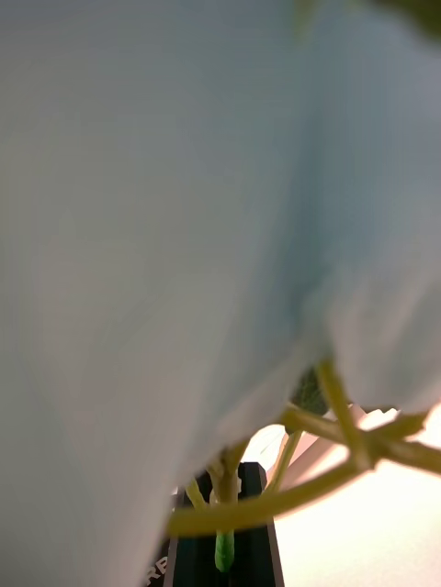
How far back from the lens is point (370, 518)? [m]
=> 0.385 m
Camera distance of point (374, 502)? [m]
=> 0.394 m
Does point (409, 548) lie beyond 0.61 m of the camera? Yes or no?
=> no
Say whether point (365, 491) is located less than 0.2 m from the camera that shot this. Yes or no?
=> no
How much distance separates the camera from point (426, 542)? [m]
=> 0.333 m
